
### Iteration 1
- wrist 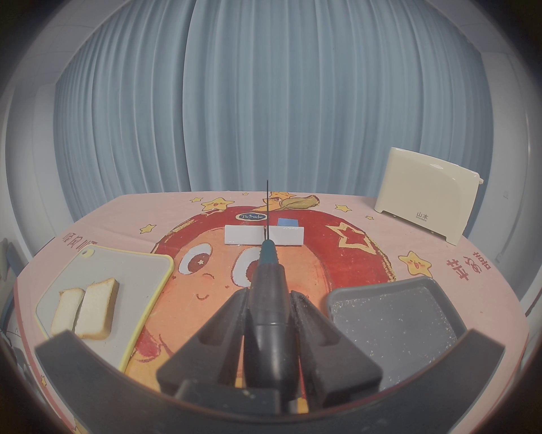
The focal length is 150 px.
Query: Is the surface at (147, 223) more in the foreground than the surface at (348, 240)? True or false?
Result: false
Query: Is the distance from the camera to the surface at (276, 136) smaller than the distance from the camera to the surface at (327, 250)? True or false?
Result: false
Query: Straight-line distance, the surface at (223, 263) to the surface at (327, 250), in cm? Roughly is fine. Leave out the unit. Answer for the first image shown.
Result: 14
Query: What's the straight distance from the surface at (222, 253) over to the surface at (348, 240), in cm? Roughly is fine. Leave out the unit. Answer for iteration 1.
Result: 19

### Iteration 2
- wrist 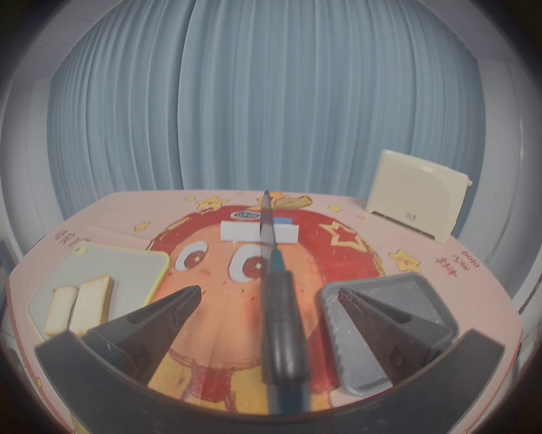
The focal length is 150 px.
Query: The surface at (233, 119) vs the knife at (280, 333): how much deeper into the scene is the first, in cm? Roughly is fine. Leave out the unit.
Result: 71
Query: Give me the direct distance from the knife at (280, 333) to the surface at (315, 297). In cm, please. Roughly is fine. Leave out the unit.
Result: 9
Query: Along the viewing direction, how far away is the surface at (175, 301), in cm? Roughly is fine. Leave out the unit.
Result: 7

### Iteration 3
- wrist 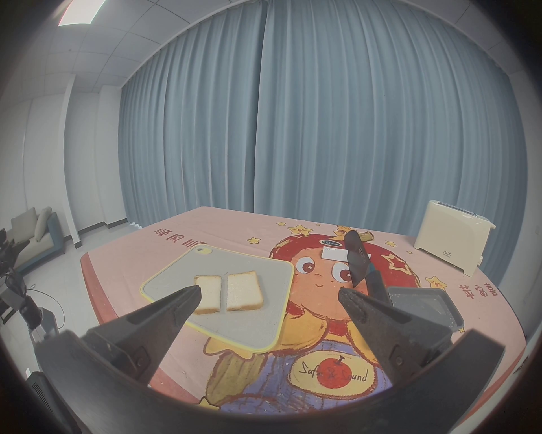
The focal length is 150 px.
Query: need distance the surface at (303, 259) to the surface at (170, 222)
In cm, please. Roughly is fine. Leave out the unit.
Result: 50
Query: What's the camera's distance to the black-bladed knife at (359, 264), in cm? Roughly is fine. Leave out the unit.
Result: 24
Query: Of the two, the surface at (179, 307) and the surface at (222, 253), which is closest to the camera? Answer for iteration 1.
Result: surface at (179, 307)
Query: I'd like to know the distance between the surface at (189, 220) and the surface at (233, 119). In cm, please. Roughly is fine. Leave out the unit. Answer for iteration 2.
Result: 77

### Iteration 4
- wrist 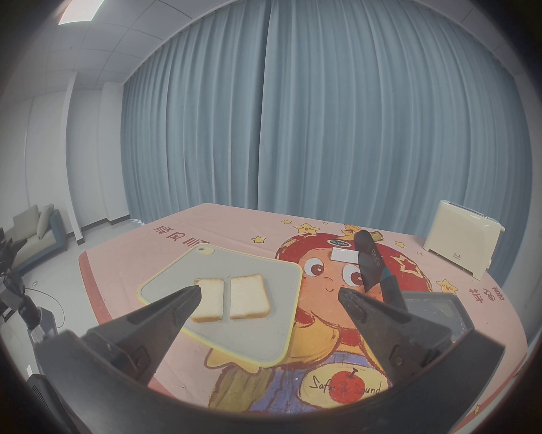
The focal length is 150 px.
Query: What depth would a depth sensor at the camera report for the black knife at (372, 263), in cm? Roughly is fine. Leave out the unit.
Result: 22
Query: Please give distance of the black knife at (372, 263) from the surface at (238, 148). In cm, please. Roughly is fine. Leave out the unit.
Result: 112

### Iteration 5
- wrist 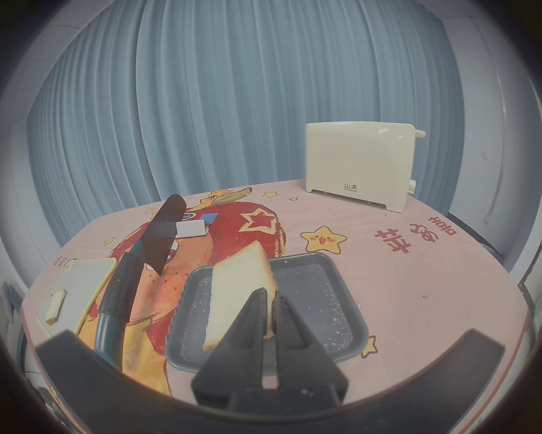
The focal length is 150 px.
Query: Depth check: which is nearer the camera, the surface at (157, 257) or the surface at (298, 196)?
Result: surface at (157, 257)
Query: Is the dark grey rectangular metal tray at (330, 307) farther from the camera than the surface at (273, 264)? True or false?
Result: false
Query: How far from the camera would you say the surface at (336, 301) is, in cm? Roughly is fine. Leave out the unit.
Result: 11
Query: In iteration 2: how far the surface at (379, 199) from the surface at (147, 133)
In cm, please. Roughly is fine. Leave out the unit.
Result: 127
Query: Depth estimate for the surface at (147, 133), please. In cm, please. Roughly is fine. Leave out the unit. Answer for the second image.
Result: 71
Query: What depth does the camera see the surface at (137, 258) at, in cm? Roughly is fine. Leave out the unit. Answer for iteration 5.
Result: 11
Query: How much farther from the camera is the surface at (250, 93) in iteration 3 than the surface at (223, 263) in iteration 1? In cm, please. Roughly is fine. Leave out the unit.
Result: 71
